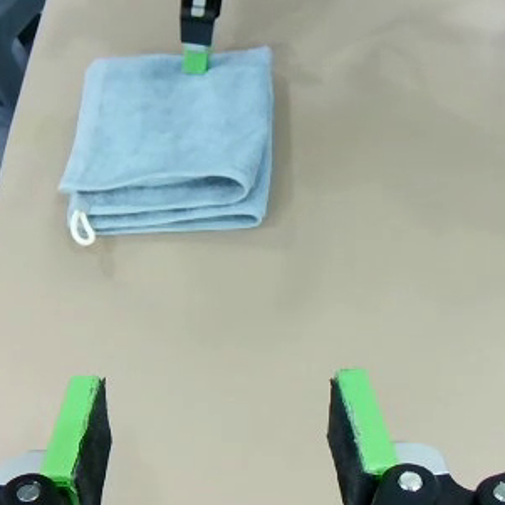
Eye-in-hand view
[INFO] the light blue-grey towel span across: 18 cm.
